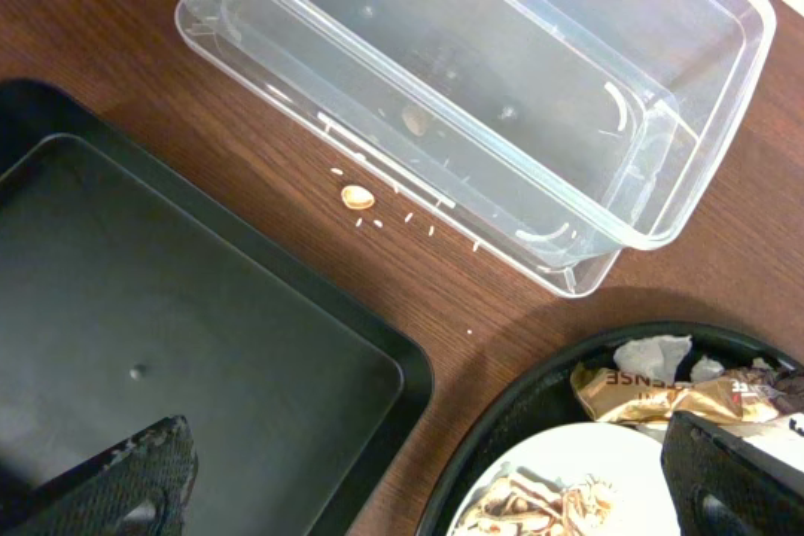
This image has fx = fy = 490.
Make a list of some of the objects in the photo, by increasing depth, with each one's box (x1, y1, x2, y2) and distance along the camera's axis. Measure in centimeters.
1. white bowl: [450, 423, 679, 535], 28.6 cm
2. beige food scrap: [341, 185, 375, 210], 30.7 cm
3. crumpled white tissue: [613, 335, 692, 384], 31.0 cm
4. crumpled white tissue: [691, 356, 725, 384], 31.4 cm
5. clear plastic container: [177, 0, 776, 298], 35.0 cm

